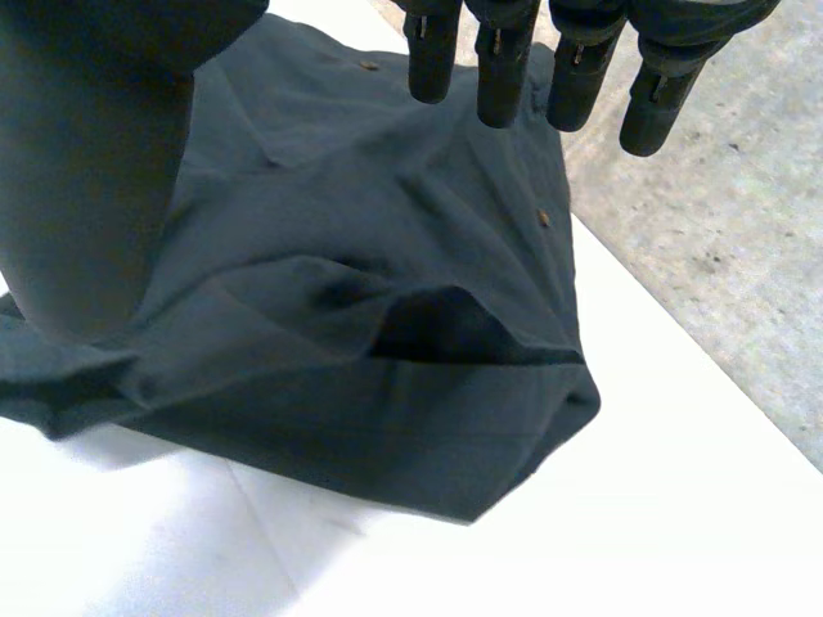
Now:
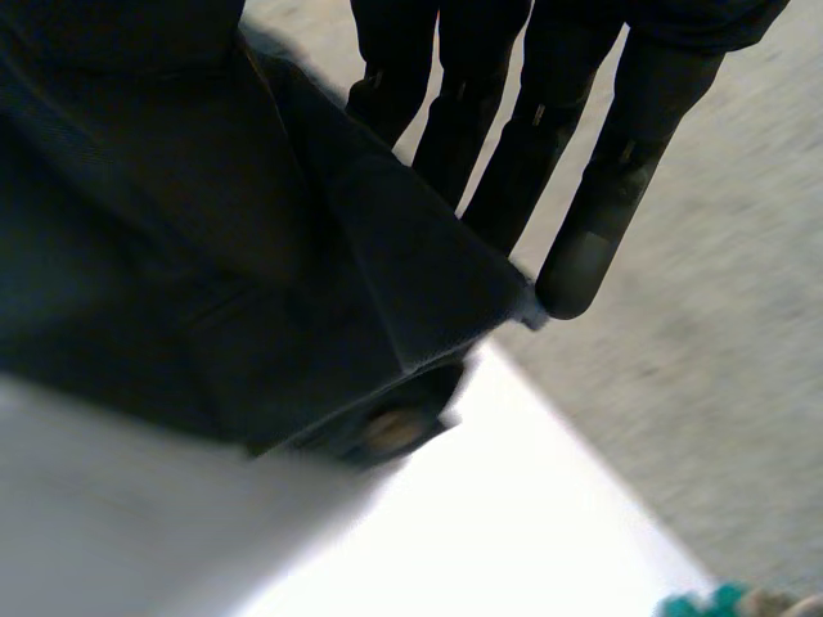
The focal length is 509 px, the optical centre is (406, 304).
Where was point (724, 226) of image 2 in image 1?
out of view
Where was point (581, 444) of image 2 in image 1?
[810, 462]
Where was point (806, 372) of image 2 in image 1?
out of view
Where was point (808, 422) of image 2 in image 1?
out of view
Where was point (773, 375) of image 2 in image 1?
out of view
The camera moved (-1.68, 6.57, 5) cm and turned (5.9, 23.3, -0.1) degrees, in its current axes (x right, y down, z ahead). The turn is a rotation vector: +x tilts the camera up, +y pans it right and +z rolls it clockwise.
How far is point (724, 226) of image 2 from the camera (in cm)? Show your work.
Same point in image 1: out of view, so can't triangulate
Estimated depth ≈ 51.4 cm
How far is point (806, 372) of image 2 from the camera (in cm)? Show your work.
Same point in image 1: out of view, so can't triangulate
Estimated depth ≈ 50.1 cm
